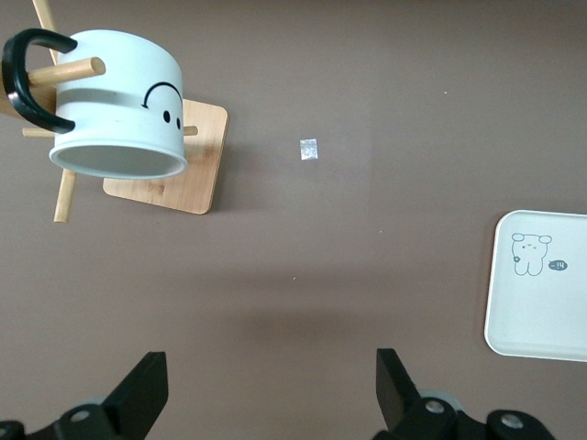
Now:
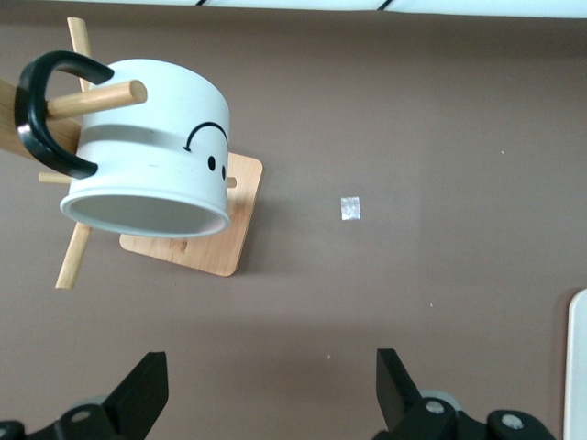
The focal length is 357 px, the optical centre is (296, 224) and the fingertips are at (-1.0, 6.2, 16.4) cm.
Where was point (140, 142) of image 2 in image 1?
[106, 102]
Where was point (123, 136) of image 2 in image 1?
[91, 97]
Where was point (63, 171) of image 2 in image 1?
[47, 128]
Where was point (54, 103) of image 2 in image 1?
[33, 74]
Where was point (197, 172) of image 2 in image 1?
[155, 124]
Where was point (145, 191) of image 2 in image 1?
[114, 141]
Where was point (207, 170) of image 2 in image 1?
[163, 122]
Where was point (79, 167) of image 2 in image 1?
[60, 124]
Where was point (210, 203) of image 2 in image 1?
[168, 149]
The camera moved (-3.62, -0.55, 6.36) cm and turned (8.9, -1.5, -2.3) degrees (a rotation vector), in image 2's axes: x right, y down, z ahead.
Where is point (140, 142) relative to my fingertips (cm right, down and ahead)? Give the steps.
Same point in image 1: (106, 102)
Lens distortion: small, but there's too little parallax to triangulate reliably
Depth ≈ 18.5 cm
Right of the camera = (x - centre x) · depth / focal length = (140 - 296) · 18.5 / 357 = -8.1 cm
Down from the camera = (y - centre y) · depth / focal length = (142 - 224) · 18.5 / 357 = -4.2 cm
From the fingertips = (right, down, depth) - fingertips = (-8.1, -4.2, 18.5) - (-1.0, 6.2, 16.4) = (-7.1, -10.4, 2.1) cm
If I closed now, would that point be between the fingertips? no
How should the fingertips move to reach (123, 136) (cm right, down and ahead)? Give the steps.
Same point in image 1: (91, 97)
Lens distortion: small
With the camera's turn undone = (91, 97) rotated by (-8.9, 1.5, 2.3) degrees = (115, 151)
Disparity in y = 151 - 136 = 15 px
Pixels from centre = 151 - 224 = -73 px
Depth = (focal length · move down - pixels from centre · move ahead) / disparity = (357 · (-0.55) - (-73) · 6.36) / 15 = (-196.35 - (-464.28)) / 15 = 267.93 / 15 = 17.9 cm
Right of the camera ≈ -8.8 cm
Down from the camera ≈ -4.5 cm
From the fingertips = (right, down, depth) - fingertips = (-8.8, -4.5, 17.9) - (-1.0, 6.2, 16.4) = (-7.8, -10.7, 1.5) cm
If I closed now, would that point be between the fingertips? no
